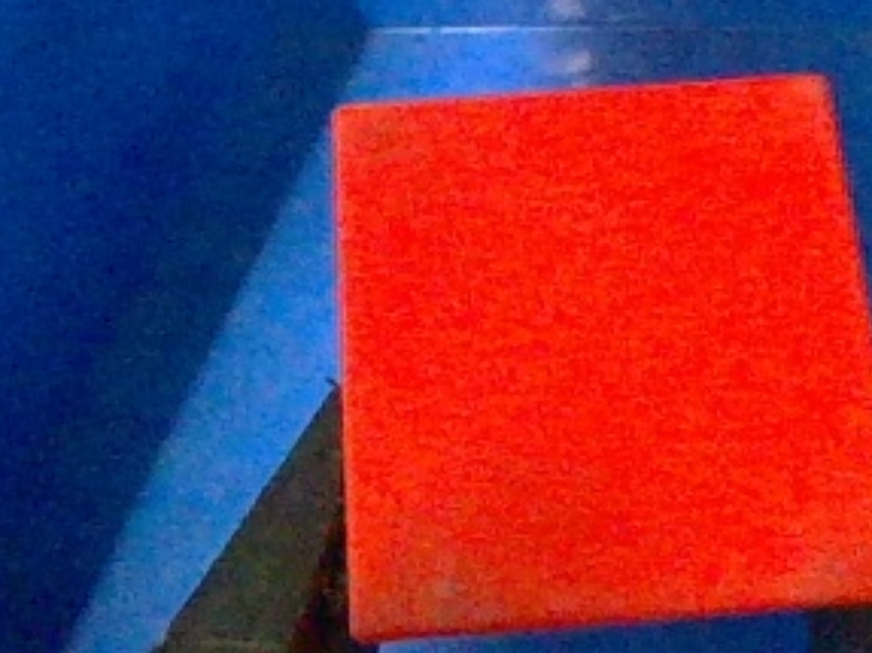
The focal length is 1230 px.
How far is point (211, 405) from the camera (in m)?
0.416
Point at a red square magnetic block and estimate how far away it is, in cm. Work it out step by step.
Position in the image: (615, 390)
Edges: (599, 92), (635, 622)
Size in the image = sqrt((635 - 599)^2 + (622 - 92)^2) = 531 px
Physical size: about 3.3 cm
Distance = focal length * physical size / size in the image = 1230 * 3.3 / 531 = 7.6 cm
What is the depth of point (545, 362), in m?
0.075
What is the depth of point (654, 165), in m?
0.079
